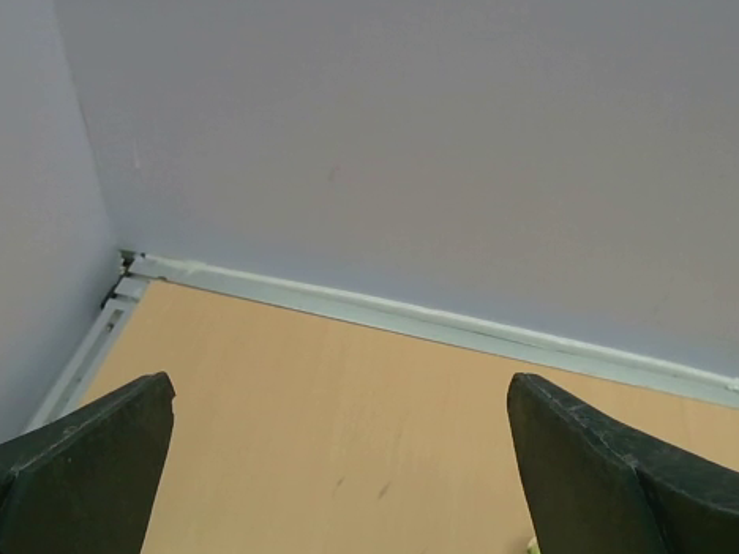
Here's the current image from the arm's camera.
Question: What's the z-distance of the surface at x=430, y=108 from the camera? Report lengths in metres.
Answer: 0.454 metres.

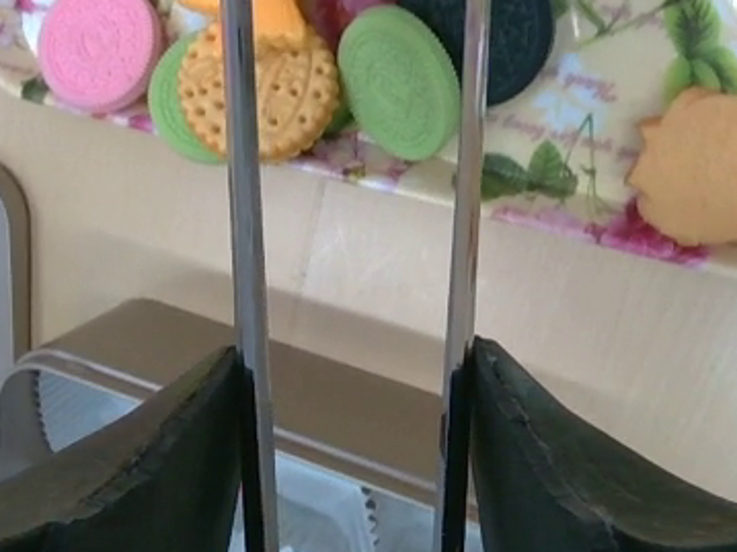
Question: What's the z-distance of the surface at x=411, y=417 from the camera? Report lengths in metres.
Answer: 0.260 metres.

